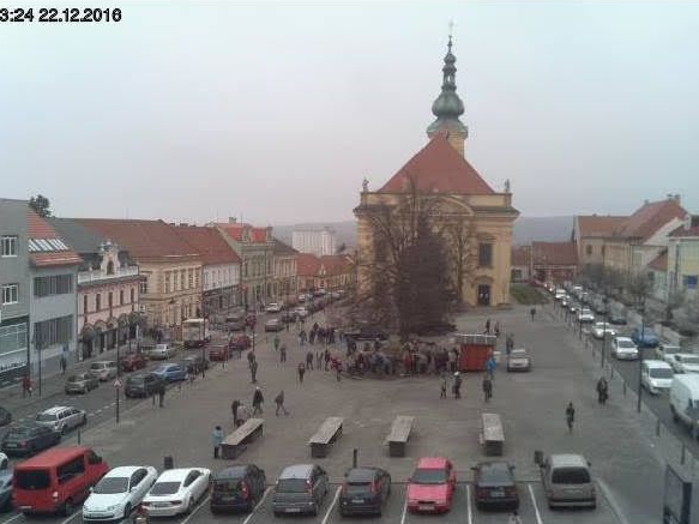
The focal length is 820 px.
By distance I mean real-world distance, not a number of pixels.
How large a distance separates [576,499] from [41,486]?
12.2 m

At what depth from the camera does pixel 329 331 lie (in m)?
52.2

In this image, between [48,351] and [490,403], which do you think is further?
[48,351]

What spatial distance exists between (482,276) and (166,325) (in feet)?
98.9

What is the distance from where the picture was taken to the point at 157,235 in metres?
64.2

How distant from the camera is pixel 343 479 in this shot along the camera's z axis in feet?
71.3

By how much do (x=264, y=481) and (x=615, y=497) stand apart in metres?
8.58

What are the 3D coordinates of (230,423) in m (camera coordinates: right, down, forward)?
(-4.19, 5.71, 29.00)

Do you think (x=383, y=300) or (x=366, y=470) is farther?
(x=383, y=300)

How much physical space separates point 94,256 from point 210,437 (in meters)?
25.0

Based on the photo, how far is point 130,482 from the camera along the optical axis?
1931 cm

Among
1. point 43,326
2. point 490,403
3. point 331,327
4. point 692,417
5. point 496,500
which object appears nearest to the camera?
point 496,500

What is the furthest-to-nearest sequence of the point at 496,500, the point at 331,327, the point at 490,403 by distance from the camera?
the point at 331,327 > the point at 490,403 > the point at 496,500

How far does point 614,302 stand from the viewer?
7436cm

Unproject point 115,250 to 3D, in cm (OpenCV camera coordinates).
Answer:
(-1453, -74, 5096)

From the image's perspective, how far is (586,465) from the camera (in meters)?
19.4

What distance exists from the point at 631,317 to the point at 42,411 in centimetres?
4682

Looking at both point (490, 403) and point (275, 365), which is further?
point (275, 365)

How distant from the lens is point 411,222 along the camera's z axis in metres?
44.7

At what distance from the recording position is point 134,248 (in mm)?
58918

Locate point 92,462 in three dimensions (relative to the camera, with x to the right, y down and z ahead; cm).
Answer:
(-659, 514, 2105)

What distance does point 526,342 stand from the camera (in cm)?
5023

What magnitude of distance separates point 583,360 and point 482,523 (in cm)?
2614
